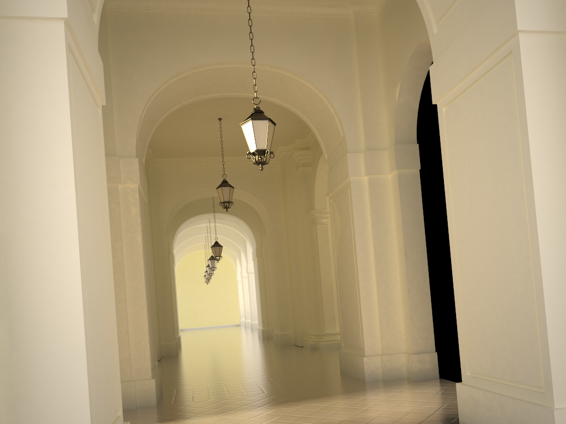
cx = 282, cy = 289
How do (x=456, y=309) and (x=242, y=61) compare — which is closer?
(x=456, y=309)

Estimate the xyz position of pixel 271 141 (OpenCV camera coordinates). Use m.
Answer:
(-0.16, -2.03, 6.66)

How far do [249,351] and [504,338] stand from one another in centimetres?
1155

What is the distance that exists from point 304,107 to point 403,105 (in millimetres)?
2098

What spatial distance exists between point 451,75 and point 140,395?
6.18 metres

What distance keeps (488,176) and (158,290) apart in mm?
13038

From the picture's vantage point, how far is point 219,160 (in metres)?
16.5

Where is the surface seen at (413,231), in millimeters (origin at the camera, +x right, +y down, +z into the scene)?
(2224, -989, 8234)

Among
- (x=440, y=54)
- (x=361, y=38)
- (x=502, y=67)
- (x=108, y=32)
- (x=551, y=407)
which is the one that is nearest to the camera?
(x=551, y=407)

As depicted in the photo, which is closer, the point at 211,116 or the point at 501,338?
the point at 501,338

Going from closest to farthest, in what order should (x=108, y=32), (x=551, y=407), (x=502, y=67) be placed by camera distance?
1. (x=551, y=407)
2. (x=502, y=67)
3. (x=108, y=32)

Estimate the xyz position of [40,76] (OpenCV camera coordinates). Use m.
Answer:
(-1.69, -1.48, 3.37)

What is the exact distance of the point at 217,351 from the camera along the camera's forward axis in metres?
16.5

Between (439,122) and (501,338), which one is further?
(439,122)

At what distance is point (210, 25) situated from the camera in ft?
26.8

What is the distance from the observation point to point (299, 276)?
1593 centimetres

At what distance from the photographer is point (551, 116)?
409 centimetres

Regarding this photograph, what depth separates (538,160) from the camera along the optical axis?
4.05 m

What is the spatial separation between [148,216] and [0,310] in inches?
487

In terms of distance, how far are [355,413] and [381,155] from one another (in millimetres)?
4643

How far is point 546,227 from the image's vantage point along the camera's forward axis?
4036 millimetres

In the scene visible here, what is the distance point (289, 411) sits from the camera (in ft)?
21.5

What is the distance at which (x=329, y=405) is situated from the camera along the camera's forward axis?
22.0 feet
